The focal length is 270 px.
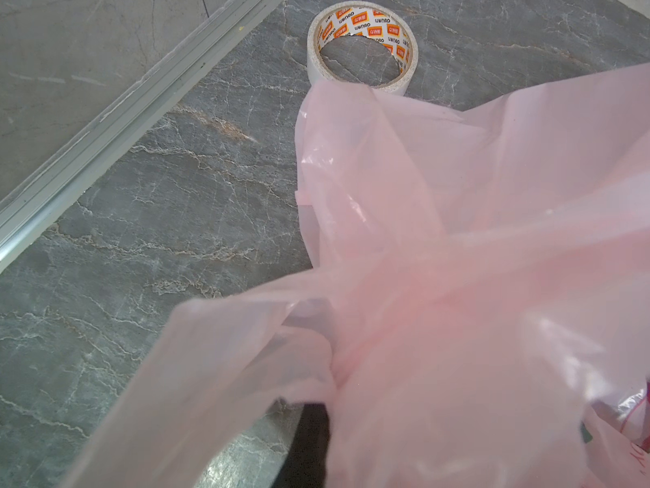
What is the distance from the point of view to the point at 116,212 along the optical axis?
193 mm

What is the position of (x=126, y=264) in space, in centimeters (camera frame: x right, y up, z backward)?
(-13.1, -1.2, -18.5)

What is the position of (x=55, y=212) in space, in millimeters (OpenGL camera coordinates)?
(-184, 21, -192)

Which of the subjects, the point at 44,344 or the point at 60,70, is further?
the point at 60,70

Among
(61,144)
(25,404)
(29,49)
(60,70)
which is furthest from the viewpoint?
(61,144)

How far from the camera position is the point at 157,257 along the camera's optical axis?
0.188 m

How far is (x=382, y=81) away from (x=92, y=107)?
0.264m

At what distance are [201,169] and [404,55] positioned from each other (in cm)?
19.2

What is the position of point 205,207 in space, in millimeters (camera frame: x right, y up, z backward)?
(-85, 25, -198)

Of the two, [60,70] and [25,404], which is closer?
[25,404]

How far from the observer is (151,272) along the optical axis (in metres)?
0.185

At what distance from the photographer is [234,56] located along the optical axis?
0.756ft

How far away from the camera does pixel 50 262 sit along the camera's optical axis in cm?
18.3

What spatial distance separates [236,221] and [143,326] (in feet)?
0.275

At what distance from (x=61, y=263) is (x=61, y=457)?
4.09 inches

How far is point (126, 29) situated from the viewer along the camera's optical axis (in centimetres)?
23.7

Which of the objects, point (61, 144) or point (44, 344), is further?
point (61, 144)

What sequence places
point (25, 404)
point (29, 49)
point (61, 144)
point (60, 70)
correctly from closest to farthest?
1. point (25, 404)
2. point (29, 49)
3. point (60, 70)
4. point (61, 144)

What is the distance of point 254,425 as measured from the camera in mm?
167

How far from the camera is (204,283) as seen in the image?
7.31 inches

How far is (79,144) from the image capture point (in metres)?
0.242

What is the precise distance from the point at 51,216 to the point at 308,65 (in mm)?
211

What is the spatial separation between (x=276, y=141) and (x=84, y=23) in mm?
173
